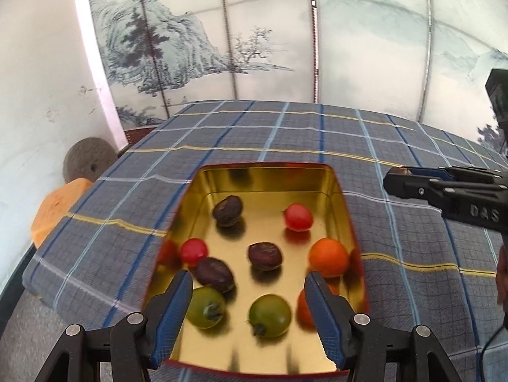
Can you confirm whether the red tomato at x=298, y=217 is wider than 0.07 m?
no

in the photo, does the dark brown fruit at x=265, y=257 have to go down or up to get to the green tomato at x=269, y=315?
down

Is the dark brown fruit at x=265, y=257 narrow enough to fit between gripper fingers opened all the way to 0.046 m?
yes

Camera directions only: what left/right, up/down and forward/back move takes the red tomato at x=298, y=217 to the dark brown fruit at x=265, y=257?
0.038 m to the left, 0.037 m down and 0.032 m back

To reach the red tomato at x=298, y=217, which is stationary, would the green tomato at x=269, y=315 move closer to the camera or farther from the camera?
farther

